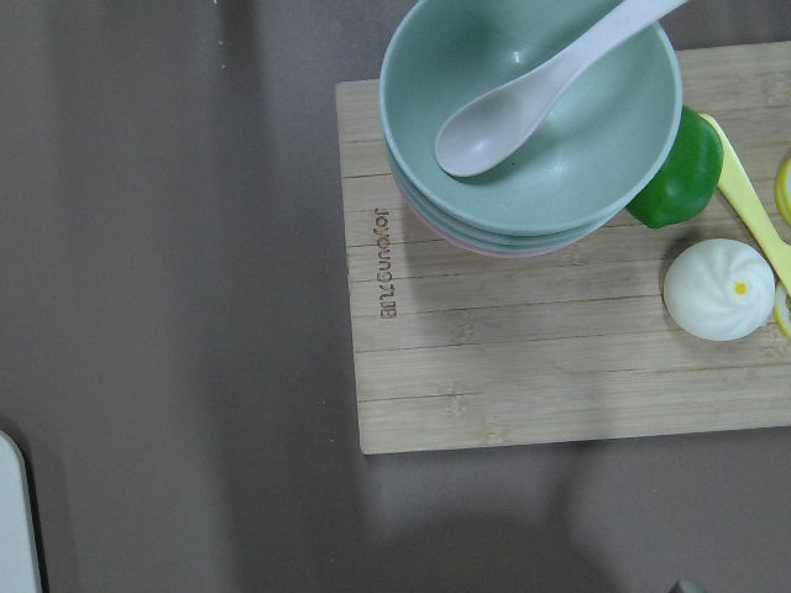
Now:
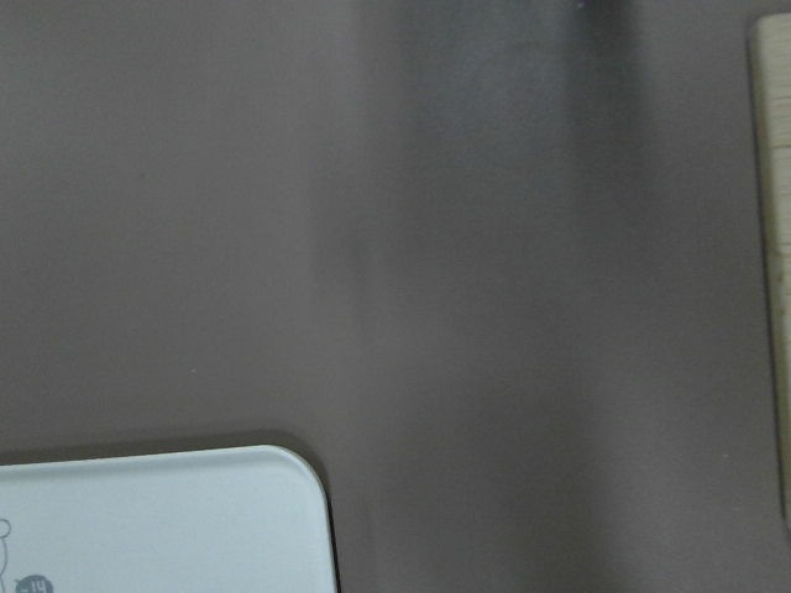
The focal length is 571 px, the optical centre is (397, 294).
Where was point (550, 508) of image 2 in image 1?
[185, 458]
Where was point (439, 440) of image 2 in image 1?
[102, 416]
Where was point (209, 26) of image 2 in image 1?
out of view
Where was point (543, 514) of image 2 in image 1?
[180, 464]
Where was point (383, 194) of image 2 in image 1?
[53, 226]
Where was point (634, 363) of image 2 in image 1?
[240, 346]
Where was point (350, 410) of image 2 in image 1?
[32, 399]
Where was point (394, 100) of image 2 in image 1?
[60, 152]
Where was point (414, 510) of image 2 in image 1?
[85, 473]
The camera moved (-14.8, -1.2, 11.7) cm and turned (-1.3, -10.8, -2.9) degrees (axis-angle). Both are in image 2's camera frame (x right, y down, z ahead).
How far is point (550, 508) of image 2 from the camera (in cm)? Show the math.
In image 1: (185, 458)
Lens distortion: small
Without the rotation = (185, 458) rotated by (1.3, 10.8, 2.9) degrees = (294, 429)
Disparity in x = 294 − 550 = -256 px
Pixels from centre = 294 − 397 = -103 px
Depth = (focal length × move right − pixels from centre × move ahead) / disparity = (571 × (-14.8) − (-103) × 11.7) / (-256) = (-8450.8 − (-1205.1)) / (-256) = -7245.7 / (-256) = 28.3 cm
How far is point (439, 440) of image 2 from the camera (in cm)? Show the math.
In image 1: (102, 416)
Lens distortion: small
Without the rotation = (102, 416) rotated by (1.3, 10.8, 2.9) degrees = (224, 383)
Disparity in x = 224 − 439 = -215 px
Pixels from centre = 224 − 397 = -173 px
Depth = (focal length × move right − pixels from centre × move ahead) / disparity = (571 × (-14.8) − (-173) × 11.7) / (-215) = (-8450.8 − (-2024.1)) / (-215) = -6426.7 / (-215) = 29.9 cm
